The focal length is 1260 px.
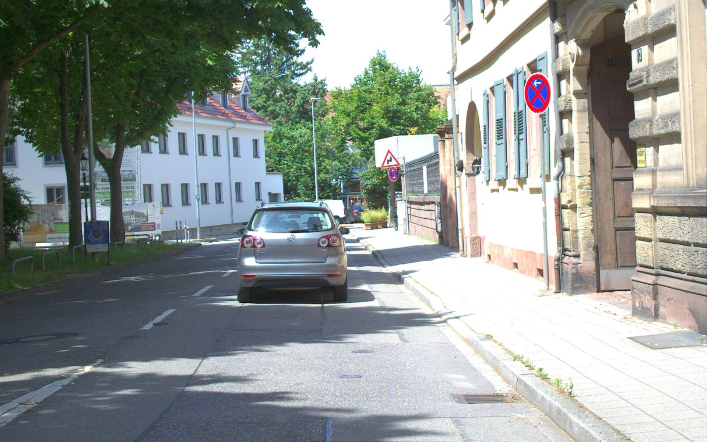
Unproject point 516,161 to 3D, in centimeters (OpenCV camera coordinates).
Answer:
(313, -103, 2392)

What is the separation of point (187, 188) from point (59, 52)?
102 feet

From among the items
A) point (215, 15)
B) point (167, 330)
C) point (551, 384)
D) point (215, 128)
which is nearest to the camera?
point (551, 384)

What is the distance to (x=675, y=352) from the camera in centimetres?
1154

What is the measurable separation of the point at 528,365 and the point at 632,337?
2.06 m

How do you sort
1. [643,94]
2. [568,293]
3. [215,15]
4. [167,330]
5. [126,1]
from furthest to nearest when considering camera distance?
1. [215,15]
2. [126,1]
3. [568,293]
4. [167,330]
5. [643,94]

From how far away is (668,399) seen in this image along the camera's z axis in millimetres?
8944

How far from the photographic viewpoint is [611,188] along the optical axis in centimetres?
1741

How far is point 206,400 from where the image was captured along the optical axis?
399 inches

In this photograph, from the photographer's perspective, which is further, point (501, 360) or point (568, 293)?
point (568, 293)

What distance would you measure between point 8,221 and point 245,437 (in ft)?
80.2

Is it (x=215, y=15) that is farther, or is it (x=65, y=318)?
(x=215, y=15)

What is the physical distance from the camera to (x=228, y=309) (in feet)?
62.3

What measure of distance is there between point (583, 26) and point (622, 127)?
1.50 metres

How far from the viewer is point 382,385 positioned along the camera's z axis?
435 inches

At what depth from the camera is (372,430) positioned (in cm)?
878

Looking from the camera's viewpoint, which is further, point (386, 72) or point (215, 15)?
point (386, 72)

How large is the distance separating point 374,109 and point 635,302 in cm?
5673

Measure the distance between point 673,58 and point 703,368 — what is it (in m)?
4.17

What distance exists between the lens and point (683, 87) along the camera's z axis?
1278 cm

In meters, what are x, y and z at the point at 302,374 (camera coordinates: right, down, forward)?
(-0.45, 1.45, 11.68)

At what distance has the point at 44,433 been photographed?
8.57m

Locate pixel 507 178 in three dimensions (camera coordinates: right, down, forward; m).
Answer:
(3.06, -0.74, 24.58)
